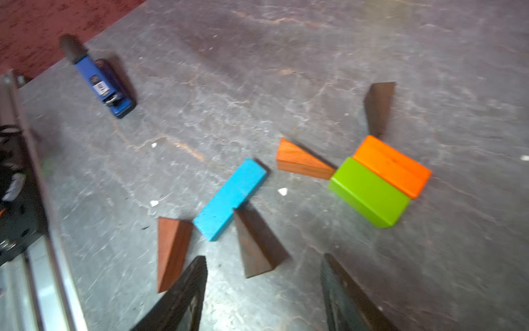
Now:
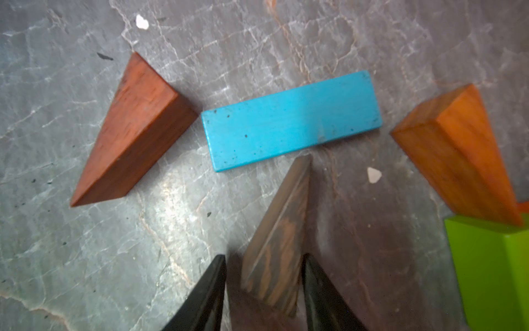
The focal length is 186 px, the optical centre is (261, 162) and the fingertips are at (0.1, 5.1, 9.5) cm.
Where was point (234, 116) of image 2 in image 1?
[206, 212]
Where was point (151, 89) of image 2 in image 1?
[169, 225]
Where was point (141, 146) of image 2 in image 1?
[175, 250]
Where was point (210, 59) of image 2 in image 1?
[188, 197]
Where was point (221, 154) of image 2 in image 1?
[208, 231]
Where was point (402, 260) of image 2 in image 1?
[322, 220]
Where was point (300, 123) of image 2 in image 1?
[233, 195]
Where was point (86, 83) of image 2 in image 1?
[141, 245]
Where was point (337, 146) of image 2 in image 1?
[259, 191]
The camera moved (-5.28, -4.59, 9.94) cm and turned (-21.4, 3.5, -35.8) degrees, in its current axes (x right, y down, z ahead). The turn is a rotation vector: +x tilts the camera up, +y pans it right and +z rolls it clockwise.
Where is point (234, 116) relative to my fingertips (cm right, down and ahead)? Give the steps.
Match in image 1: (206, 212)
Lens distortion: small
With the camera's turn undone = (206, 212) rotated by (21.4, -3.5, 35.8) degrees = (196, 100)
Shift in x = 196 - 234 = -38 px
Pixels from centre = 196 - 261 = -65 px
Depth = (focal length · move right - pixels from centre · move ahead) / shift = (186 · (-5.28) - (-65) · 9.94) / (-38) = (-982.08 - (-646.1)) / (-38) = -335.98 / (-38) = 8.8 cm
Right of the camera ≈ -1.3 cm
Down from the camera ≈ -2.0 cm
Offset = (right, down, depth) - fingertips = (-1.3, -2.0, 8.8) - (0.1, 5.1, 9.5) = (-1.4, -7.1, -0.7) cm
If I closed now, would that point be between the fingertips? no
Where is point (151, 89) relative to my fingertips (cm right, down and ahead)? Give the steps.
Match in image 1: (169, 225)
Lens distortion: small
With the camera's turn undone = (169, 225) rotated by (21.4, -3.5, 35.8) degrees = (156, 88)
Shift in x = 156 - 151 = 5 px, too small to triangulate
Depth ≈ 7.7 cm
Right of the camera ≈ -4.5 cm
Down from the camera ≈ -2.8 cm
Offset = (right, down, depth) - fingertips = (-4.5, -2.8, 7.7) - (0.1, 5.1, 9.5) = (-4.6, -7.9, -1.8) cm
If I closed now, would that point be between the fingertips? no
